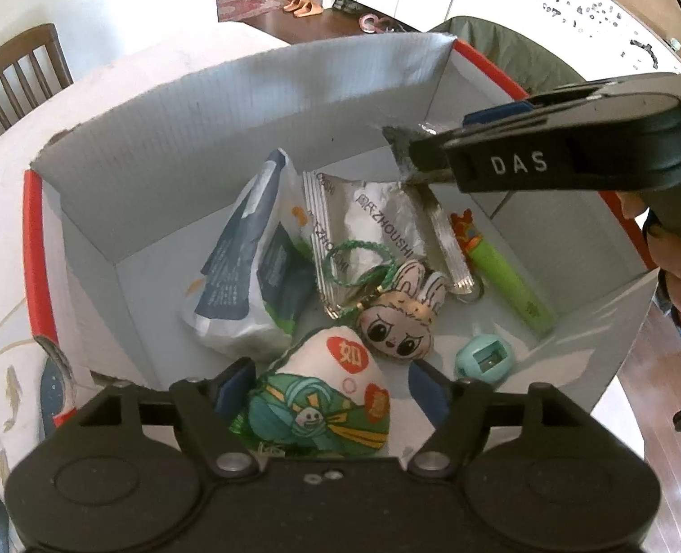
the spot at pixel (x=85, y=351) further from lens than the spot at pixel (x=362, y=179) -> No
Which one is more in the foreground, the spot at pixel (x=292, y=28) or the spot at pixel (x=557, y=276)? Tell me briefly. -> The spot at pixel (x=557, y=276) is closer to the camera.
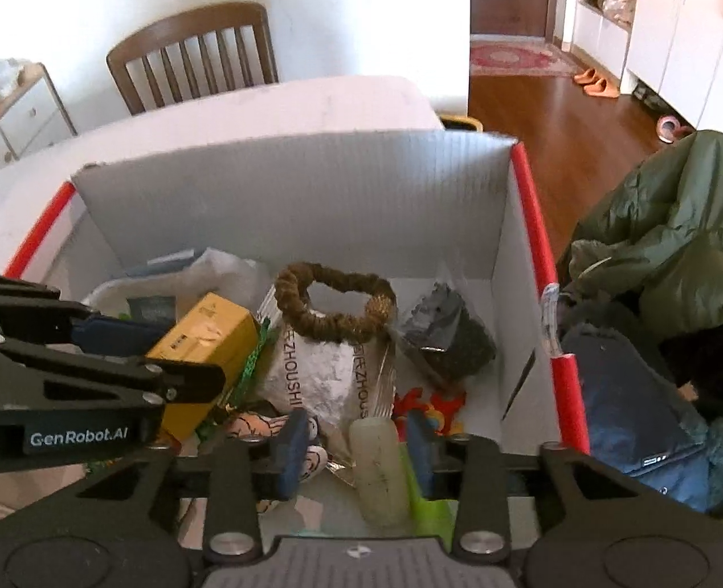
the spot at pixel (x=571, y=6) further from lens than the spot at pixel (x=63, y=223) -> Yes
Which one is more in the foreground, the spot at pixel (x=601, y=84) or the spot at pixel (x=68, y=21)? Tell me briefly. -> The spot at pixel (x=68, y=21) is closer to the camera.
